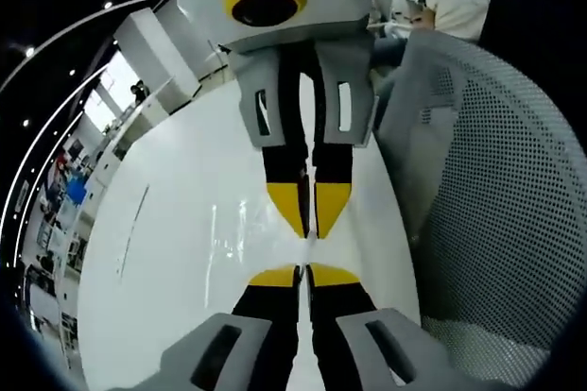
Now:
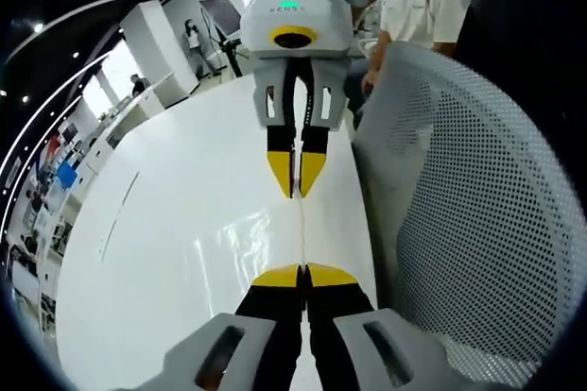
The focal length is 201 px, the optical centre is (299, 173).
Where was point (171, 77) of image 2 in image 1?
[172, 82]
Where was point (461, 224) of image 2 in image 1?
[498, 223]
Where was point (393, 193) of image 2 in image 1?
[424, 190]
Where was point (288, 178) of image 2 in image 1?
moved
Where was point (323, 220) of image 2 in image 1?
[352, 224]
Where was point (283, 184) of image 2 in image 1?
moved
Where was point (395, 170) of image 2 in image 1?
[425, 166]
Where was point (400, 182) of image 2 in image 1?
[431, 179]
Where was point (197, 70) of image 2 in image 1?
[197, 72]
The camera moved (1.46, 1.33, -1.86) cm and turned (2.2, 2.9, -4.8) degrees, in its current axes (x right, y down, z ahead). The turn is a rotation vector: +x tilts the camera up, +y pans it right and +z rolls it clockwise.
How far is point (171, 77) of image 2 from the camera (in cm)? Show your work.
Same point in image 1: (172, 82)
Lens distortion: too large to triangulate
Estimated depth ≈ 309.8 cm
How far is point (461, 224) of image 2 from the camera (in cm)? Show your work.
Same point in image 1: (498, 223)
Lens distortion: too large to triangulate
Estimated depth ≈ 11.1 cm
